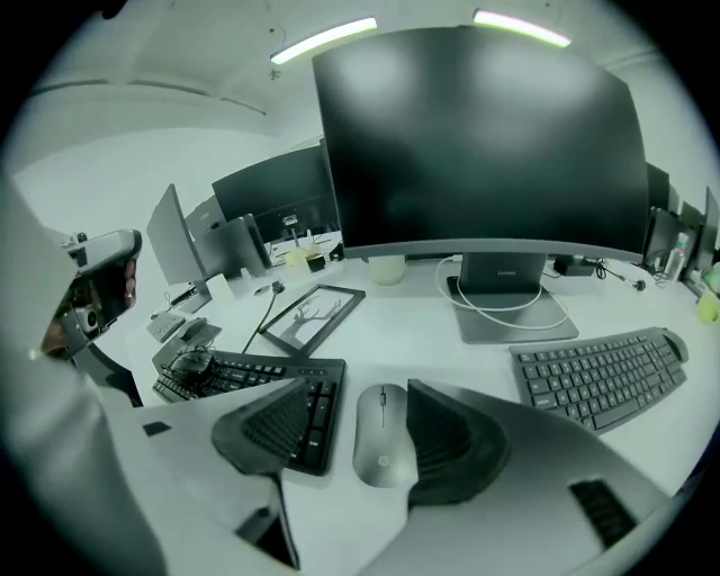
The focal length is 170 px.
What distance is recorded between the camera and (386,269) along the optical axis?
1.228ft

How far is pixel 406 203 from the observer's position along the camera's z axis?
0.600ft

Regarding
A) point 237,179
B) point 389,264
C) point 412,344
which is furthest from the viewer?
point 237,179

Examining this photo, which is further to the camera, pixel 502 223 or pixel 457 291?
pixel 457 291

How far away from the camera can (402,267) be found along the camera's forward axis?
38.3cm

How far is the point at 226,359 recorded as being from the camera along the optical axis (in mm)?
241

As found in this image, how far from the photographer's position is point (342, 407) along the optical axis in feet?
0.591

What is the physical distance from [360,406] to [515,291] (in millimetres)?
337

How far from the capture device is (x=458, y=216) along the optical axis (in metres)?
0.171

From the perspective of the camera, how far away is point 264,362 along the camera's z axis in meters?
0.230

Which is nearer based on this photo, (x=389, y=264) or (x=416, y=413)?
(x=416, y=413)

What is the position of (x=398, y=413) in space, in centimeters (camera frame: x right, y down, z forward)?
(4.0, 12.5, 14.9)

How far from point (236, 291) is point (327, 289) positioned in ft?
1.394

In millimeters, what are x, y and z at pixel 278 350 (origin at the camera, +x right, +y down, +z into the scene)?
(-147, 106, 279)

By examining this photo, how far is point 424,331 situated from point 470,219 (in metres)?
0.173

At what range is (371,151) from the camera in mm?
167

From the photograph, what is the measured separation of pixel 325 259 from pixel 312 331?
0.399 m
